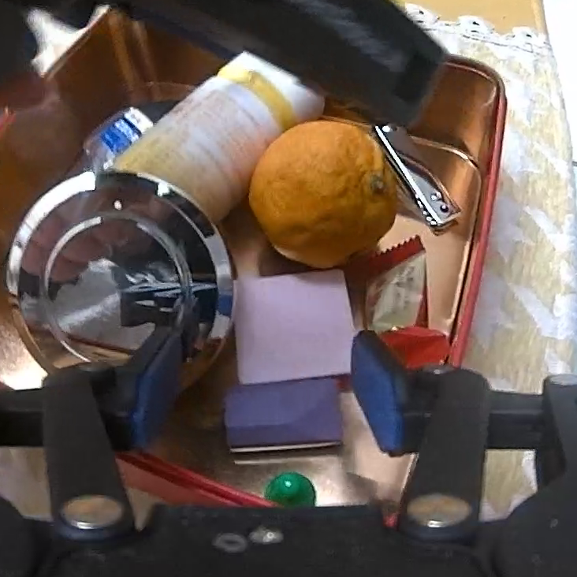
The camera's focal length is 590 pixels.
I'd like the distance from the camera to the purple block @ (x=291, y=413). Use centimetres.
18.0

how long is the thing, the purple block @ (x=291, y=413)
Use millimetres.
38

